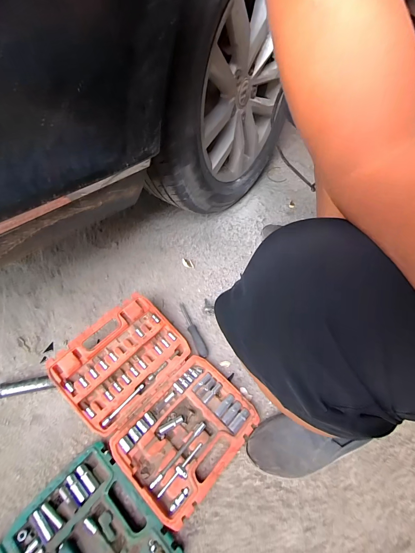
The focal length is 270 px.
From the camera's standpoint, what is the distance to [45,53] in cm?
27.9

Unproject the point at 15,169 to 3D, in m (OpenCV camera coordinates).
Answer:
(-0.234, -0.130, 0.328)

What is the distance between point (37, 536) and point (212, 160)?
2.723ft

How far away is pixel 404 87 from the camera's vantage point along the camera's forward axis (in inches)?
7.10

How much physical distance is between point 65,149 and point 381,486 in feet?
2.619

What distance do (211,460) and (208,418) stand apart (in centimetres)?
7.8

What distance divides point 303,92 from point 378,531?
28.08 inches

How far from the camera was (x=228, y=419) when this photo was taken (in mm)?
571

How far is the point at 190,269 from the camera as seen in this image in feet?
2.545

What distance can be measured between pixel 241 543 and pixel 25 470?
431mm

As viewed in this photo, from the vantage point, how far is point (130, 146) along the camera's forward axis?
0.400 meters

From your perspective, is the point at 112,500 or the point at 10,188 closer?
the point at 10,188

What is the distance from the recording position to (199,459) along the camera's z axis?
533mm

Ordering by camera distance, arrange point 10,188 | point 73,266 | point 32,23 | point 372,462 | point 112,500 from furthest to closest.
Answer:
point 73,266, point 372,462, point 112,500, point 10,188, point 32,23

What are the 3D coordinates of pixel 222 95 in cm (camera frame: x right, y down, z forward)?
(3.4, -42.4, 63.3)

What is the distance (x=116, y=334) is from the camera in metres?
0.618

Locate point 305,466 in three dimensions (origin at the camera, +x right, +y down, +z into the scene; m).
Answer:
(0.185, 0.359, 0.509)

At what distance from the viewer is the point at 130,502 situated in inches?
19.92

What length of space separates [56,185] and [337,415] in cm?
41.8

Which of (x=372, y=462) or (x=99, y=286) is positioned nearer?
(x=372, y=462)

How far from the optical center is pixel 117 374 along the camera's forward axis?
58.9 centimetres

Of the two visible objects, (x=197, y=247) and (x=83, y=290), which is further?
(x=197, y=247)

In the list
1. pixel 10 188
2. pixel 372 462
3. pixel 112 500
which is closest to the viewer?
pixel 10 188
